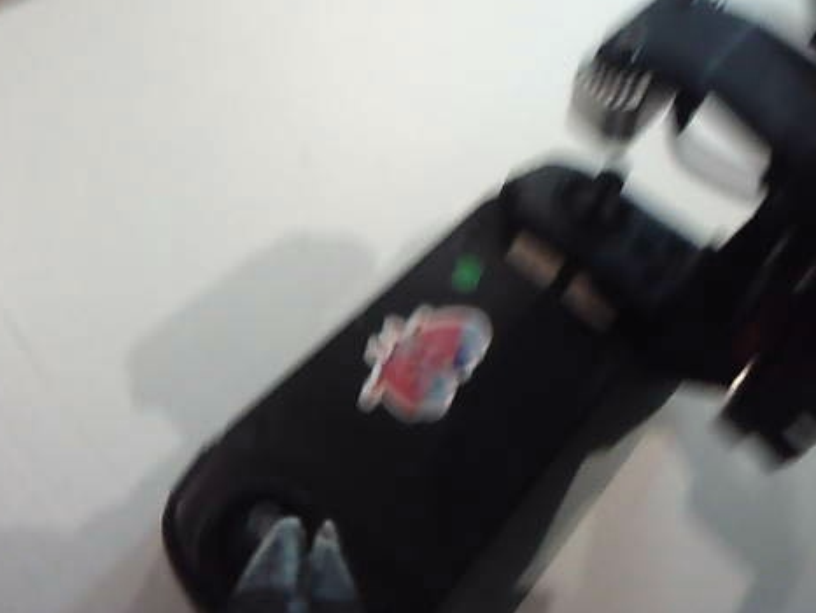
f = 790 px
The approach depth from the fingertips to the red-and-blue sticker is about 15.0 centimeters.
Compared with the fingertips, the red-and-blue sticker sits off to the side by 2.3 centimeters to the right.
